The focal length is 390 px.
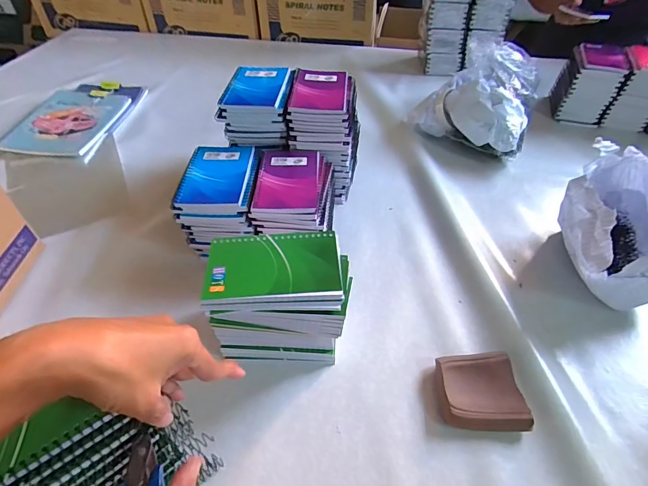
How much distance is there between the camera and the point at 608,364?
0.452 m

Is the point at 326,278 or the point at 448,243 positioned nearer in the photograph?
the point at 326,278

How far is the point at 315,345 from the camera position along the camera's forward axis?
0.443m

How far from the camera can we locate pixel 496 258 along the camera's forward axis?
55.5cm

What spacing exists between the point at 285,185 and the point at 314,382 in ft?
0.825

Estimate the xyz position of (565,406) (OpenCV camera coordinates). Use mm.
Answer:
(267, 181, 410)

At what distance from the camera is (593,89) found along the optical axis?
0.786 metres

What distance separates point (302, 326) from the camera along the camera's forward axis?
0.381 meters

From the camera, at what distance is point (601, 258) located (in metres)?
0.436

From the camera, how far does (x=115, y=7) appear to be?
4.082 feet

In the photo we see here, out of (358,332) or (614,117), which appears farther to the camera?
(614,117)

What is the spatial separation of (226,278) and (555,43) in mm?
1464

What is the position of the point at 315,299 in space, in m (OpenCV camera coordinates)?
(-0.007, 0.053, 0.363)

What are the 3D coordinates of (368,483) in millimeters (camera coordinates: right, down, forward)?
(44, 233, 372)

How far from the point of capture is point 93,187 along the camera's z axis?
698 mm

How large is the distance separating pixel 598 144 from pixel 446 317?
33.5 centimetres

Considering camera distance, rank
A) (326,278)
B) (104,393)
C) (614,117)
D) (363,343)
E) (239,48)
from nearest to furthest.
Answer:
(104,393), (326,278), (363,343), (614,117), (239,48)

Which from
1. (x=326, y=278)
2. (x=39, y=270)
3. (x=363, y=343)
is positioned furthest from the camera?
(x=39, y=270)

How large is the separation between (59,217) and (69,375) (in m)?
0.524

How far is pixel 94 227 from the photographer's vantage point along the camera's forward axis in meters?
0.620

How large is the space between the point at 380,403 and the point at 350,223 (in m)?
0.297

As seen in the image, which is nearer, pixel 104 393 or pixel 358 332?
pixel 104 393

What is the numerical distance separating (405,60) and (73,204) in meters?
0.915
